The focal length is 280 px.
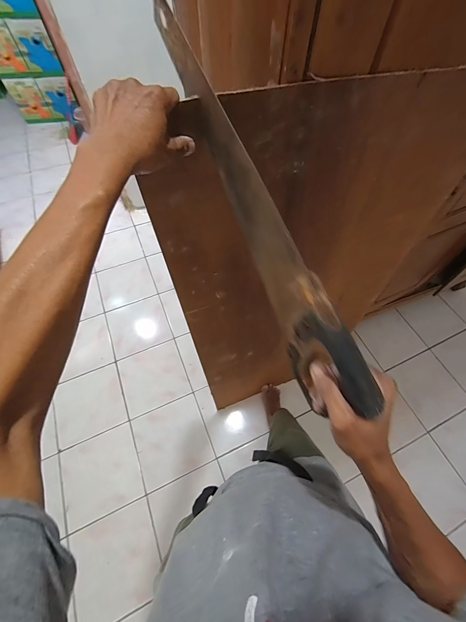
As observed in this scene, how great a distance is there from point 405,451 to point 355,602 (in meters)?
1.325

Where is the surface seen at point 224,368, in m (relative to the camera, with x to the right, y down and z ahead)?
(-0.025, 0.185, 0.925)

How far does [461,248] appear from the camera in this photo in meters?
1.066

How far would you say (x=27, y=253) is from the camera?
200 mm

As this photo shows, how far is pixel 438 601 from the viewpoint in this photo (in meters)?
0.264

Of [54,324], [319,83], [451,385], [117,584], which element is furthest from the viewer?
[451,385]

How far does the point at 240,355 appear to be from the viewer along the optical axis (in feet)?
3.015

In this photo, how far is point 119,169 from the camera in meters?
0.236

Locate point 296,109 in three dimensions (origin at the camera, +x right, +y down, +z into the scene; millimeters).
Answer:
(83, -263, 345)

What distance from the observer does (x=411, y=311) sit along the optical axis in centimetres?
155.9

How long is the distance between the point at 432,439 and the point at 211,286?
1.331 metres

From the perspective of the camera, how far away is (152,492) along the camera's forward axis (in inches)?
47.09

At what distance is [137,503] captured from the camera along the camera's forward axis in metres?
1.178

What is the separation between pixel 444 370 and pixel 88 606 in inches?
70.64

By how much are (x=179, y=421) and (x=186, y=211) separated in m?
1.146

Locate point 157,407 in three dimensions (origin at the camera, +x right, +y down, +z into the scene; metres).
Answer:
(-0.358, 0.455, 1.357)

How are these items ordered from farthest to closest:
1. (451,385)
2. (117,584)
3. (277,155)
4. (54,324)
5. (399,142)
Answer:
(451,385)
(117,584)
(399,142)
(277,155)
(54,324)

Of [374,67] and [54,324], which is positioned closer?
[54,324]

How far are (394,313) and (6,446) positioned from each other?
70.38 inches

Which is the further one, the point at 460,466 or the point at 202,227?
the point at 460,466

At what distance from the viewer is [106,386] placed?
142.2 cm

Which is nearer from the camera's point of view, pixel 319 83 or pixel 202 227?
pixel 319 83

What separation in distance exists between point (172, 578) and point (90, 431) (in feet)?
3.893
